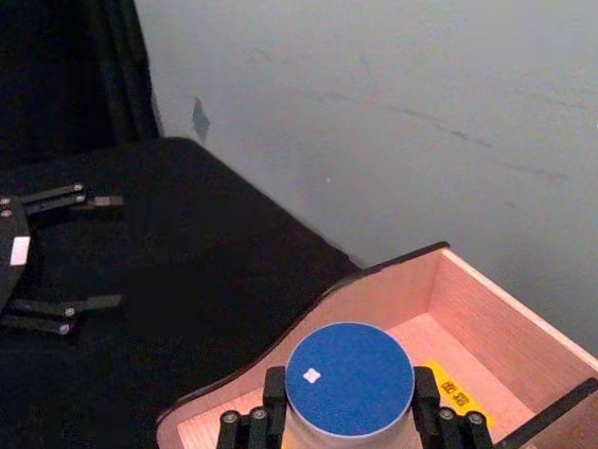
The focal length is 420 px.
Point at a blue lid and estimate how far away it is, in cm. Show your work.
Pixel: (350, 378)
Endpoints: (285, 379), (414, 379)
Size in pixels = 414 − 285 = 129 px
True size ≈ 4.6 cm
Distance = focal length × true size / size in pixels = 420 × 4.6 / 129 = 15.0 cm
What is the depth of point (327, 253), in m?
0.486
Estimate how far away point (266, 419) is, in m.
0.136
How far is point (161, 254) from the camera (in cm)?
47.3
